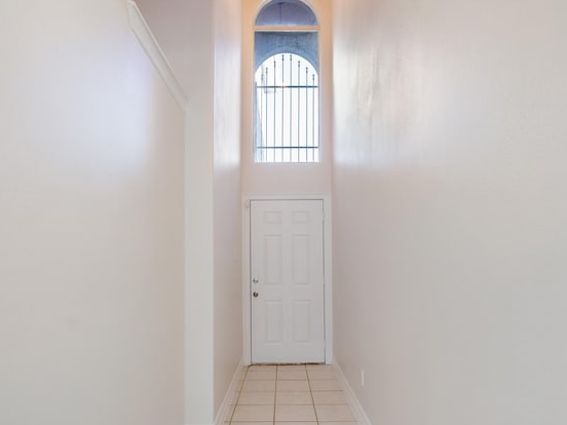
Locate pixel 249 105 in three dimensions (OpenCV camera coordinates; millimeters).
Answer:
(-403, -1257, 5366)

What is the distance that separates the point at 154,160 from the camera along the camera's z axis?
237 cm

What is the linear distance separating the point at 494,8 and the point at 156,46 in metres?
1.57

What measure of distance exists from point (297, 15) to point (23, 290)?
5301 mm

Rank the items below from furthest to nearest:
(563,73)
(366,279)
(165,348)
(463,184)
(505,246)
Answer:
(366,279) → (165,348) → (463,184) → (505,246) → (563,73)

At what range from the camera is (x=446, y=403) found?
1.71 m

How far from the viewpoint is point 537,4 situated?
110 cm

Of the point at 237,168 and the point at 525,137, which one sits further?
the point at 237,168

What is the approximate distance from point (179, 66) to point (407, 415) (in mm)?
2626

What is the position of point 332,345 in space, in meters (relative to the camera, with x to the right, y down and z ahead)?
(0.55, 1.51, 5.19)

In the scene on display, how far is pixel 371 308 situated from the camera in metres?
3.04

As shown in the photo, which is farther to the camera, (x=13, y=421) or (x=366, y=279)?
(x=366, y=279)

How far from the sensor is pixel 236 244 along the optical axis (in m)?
4.75

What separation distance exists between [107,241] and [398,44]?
1.75 meters

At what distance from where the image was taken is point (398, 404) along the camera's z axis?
2.35 meters

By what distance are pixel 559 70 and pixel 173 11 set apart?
286cm

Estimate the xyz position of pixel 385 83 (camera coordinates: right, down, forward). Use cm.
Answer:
(60, -75, 268)

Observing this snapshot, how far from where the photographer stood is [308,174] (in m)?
5.35

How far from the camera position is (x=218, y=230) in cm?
345

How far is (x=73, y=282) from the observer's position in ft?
4.37

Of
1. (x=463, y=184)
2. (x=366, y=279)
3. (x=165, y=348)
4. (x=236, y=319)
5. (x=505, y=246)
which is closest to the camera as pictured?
(x=505, y=246)

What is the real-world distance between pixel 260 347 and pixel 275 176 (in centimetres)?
198

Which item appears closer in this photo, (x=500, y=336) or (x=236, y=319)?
(x=500, y=336)
